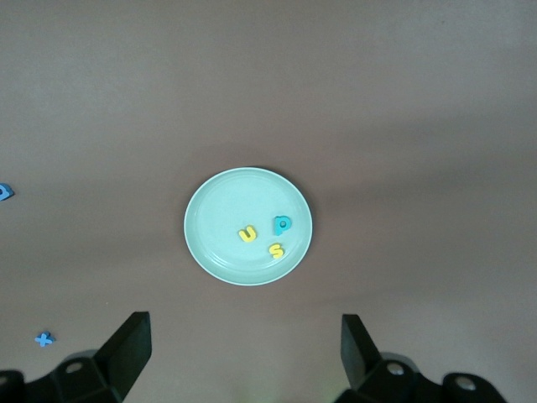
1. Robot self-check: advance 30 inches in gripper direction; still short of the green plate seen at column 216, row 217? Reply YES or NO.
NO
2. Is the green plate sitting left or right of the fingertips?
left
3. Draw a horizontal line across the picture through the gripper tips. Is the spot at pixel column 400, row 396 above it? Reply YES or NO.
NO
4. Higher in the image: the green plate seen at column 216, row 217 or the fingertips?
the green plate seen at column 216, row 217
